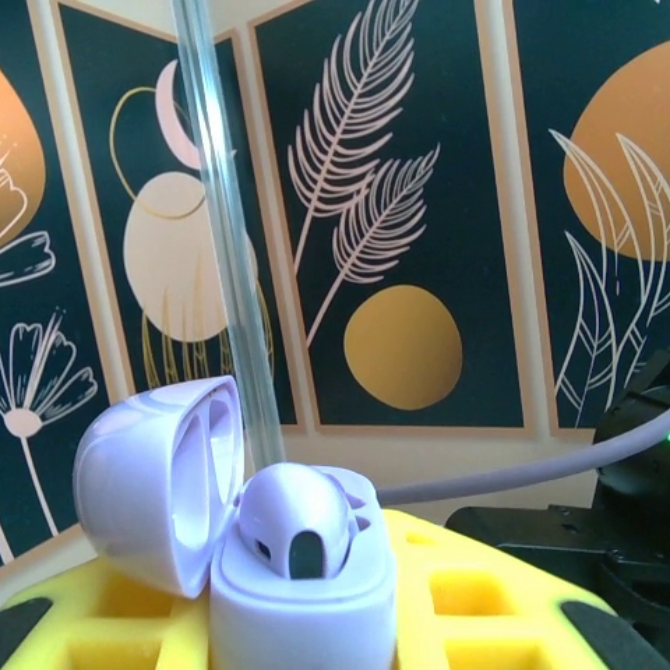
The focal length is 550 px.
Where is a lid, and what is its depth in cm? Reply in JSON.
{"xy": [158, 466], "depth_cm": 5.8}
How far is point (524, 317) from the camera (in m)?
0.694
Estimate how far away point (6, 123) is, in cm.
59.6
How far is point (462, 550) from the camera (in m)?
0.075
